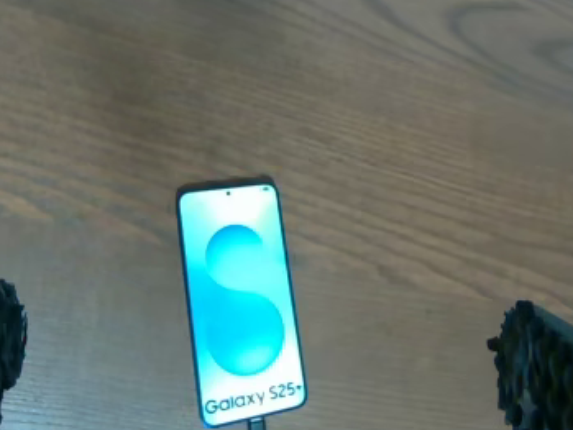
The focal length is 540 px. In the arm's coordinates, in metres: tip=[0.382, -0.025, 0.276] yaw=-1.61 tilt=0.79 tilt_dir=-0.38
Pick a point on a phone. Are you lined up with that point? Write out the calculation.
Phone: at (250, 378)
Going straight down, the gripper lands at: (123, 305)
Error right in the picture ≈ 0.086 m
Error up in the picture ≈ -0.047 m
Picture right, in the arm's axes = (cos(yaw), sin(yaw)) = (cos(-1.61), sin(-1.61)) = (-0.039, -0.999)
Picture up, in the arm's axes = (-sin(yaw), cos(yaw)) = (0.999, -0.039)
Move = error right × picture right + error up × picture up = 0.086 × (-0.039, -0.999) + (-0.047) × (0.999, -0.039) = (-0.050, -0.084) m
Goal = tip + move = (0.382, -0.025) + (-0.050, -0.084) = (0.332, -0.109) m
Length of the move = √((-0.050)² + (-0.084)²) = 0.098 m
Lined up (within 0.02 m)? 0.098 ≥ 0.02, so no
